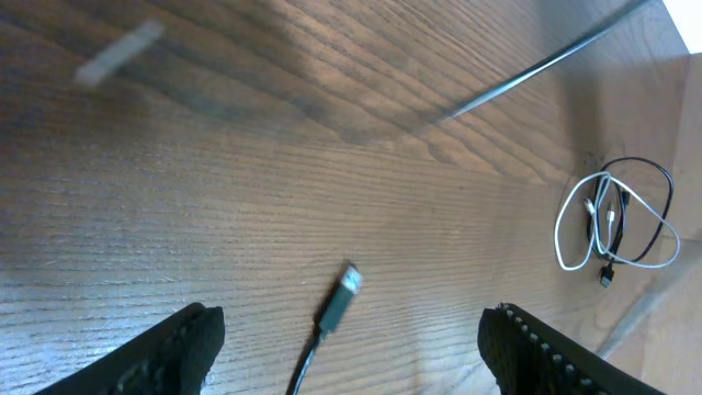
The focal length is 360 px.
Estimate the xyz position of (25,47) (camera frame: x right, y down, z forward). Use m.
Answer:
(-0.114, -0.052, 0.123)

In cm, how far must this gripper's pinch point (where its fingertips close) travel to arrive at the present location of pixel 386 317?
16.8

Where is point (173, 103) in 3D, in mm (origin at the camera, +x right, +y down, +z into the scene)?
(-78, -41, 153)

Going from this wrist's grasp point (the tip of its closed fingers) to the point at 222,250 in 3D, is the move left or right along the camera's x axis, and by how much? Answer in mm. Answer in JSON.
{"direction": "left", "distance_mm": 63}

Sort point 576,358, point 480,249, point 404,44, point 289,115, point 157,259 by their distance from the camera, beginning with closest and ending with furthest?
point 576,358, point 157,259, point 289,115, point 404,44, point 480,249

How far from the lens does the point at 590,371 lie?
0.198 feet

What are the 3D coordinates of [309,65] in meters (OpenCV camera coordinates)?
(-0.024, -0.072, 0.193)

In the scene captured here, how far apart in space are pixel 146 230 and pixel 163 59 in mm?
73

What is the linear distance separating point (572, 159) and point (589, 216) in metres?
0.115

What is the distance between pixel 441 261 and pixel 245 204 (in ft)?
0.568

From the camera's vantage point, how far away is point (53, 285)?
134 millimetres

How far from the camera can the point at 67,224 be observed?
0.135 metres

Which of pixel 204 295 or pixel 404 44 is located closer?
pixel 204 295

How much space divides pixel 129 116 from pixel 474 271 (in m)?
0.285

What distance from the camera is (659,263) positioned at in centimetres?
79.6

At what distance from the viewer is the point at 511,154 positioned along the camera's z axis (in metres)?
0.341

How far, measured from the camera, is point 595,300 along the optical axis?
0.550 m

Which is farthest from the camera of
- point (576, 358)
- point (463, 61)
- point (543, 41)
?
point (543, 41)

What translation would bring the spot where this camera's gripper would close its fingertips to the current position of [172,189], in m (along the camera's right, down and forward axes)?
(-0.079, -0.037, 0.062)

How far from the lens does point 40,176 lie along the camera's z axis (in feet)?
0.421

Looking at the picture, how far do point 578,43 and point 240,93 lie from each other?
1.386 feet

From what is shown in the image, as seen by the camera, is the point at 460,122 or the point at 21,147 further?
the point at 460,122

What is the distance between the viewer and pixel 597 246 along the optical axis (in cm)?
52.5

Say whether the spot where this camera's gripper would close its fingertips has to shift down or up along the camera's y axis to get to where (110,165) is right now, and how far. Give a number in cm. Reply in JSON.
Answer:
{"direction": "up", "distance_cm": 4.7}

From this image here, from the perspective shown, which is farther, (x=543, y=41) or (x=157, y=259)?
(x=543, y=41)

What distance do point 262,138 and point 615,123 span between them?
22.31 inches

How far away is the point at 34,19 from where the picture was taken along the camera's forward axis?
12.3cm
